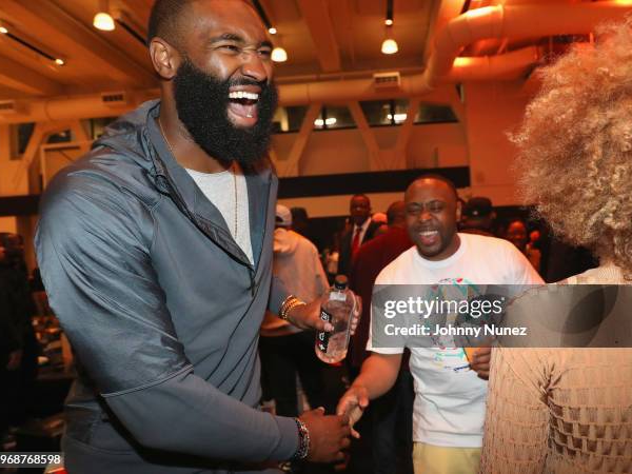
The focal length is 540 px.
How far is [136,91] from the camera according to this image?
1326 cm

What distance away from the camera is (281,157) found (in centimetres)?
1489

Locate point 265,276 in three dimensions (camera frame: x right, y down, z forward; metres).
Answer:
(-0.16, 0.13, 1.75)

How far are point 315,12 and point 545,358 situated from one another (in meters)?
8.67

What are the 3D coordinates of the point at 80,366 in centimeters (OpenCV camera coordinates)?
(-67, 37, 153)

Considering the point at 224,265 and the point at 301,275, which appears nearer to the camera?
the point at 224,265

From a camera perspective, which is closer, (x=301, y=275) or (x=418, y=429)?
(x=418, y=429)

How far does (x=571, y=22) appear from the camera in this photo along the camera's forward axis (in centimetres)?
796

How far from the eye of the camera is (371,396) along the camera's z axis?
6.90ft

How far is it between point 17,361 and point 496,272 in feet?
13.9

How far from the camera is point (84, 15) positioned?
10.2 metres

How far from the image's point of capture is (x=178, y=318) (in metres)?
1.45

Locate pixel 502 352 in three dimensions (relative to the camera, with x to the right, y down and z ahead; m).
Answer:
(0.45, 0.28, 1.31)

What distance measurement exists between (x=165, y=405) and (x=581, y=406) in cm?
93

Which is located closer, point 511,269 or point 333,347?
point 333,347

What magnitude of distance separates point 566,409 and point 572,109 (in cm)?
70

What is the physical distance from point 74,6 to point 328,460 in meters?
10.5

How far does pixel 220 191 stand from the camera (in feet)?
5.76

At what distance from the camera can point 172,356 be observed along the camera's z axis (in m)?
1.27

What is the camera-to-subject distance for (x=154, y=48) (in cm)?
165

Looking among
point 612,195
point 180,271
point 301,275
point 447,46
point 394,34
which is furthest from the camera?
point 394,34

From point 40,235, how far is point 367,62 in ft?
44.8

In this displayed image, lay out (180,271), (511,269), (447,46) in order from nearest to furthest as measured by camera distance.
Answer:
(180,271), (511,269), (447,46)
